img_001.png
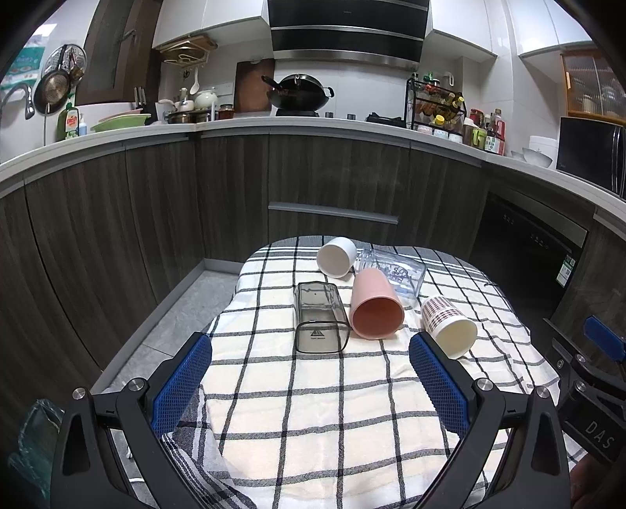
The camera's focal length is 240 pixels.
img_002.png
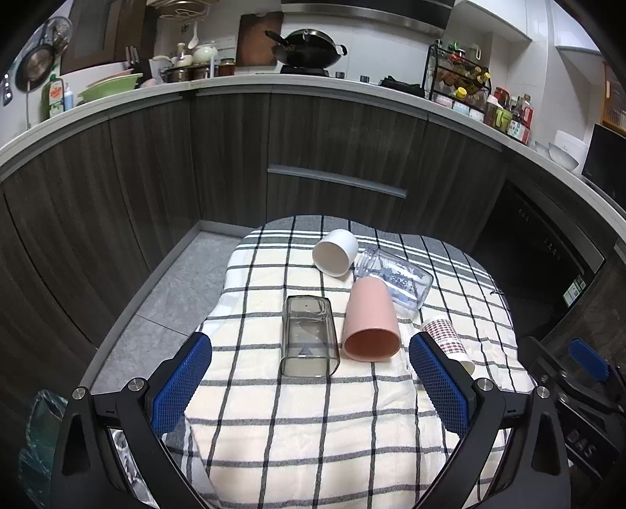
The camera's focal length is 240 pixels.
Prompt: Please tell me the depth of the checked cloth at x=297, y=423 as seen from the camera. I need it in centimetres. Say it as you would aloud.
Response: twenty-three centimetres

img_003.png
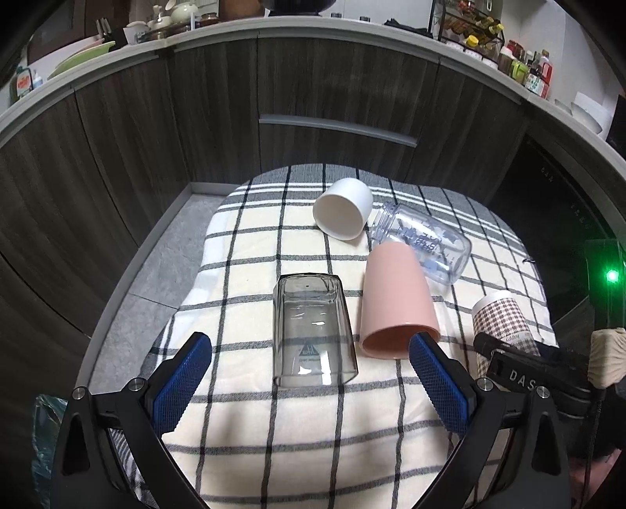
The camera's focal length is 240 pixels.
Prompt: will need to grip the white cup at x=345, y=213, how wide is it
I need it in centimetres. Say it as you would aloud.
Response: six centimetres

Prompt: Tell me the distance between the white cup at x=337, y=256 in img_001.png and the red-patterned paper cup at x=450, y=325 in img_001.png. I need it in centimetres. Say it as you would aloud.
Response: twenty-four centimetres

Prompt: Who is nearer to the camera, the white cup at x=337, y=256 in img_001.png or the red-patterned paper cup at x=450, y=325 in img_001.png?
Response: the red-patterned paper cup

